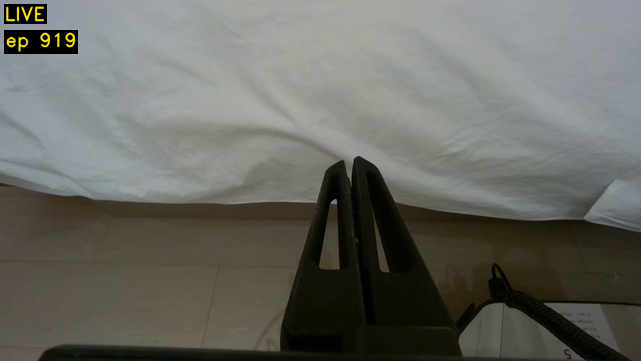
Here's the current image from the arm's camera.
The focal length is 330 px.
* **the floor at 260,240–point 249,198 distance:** 41.3 centimeters
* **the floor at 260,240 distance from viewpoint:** 82.9 centimeters
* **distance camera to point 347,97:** 35.3 centimeters
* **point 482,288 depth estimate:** 75.0 centimeters
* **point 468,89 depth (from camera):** 35.2 centimeters
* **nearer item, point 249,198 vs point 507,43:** point 507,43
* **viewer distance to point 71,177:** 39.7 centimeters
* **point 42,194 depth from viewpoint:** 94.4 centimeters
